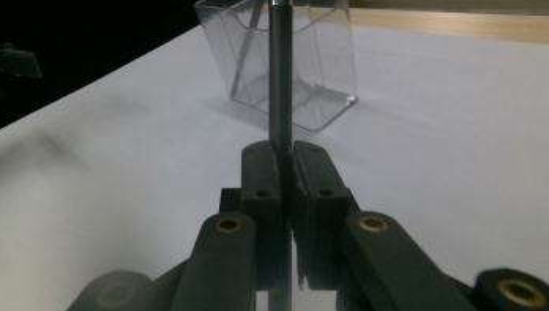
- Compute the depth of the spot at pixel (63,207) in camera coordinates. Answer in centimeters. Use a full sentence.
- From the lens, the spot at pixel (63,207) is about 28.3 centimeters away.
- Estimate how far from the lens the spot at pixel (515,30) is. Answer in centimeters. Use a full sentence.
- The spot at pixel (515,30) is at a depth of 36.1 centimeters.
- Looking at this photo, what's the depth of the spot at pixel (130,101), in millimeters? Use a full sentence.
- The depth of the spot at pixel (130,101) is 416 millimeters.
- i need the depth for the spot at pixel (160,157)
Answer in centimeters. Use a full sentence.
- The spot at pixel (160,157) is at a depth of 30.6 centimeters.
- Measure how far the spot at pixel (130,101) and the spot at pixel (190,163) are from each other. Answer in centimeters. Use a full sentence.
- Measured in 3D, the distance from the spot at pixel (130,101) to the spot at pixel (190,163) is 18.4 centimeters.
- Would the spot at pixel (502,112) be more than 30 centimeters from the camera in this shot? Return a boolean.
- false
